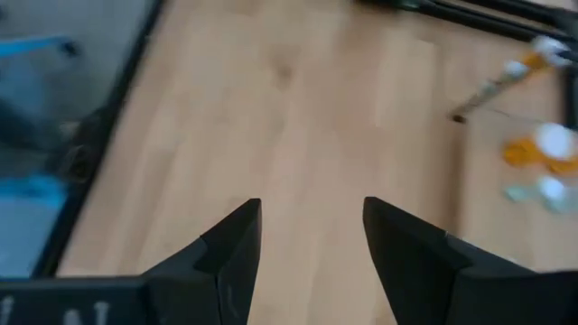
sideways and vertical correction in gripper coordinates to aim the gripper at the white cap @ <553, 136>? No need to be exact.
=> 33 centimeters right, 5 centimeters down
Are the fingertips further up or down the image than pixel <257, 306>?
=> Up
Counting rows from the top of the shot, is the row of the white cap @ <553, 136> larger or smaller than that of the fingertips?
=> Smaller
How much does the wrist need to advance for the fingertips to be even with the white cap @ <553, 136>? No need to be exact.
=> About 26 centimeters
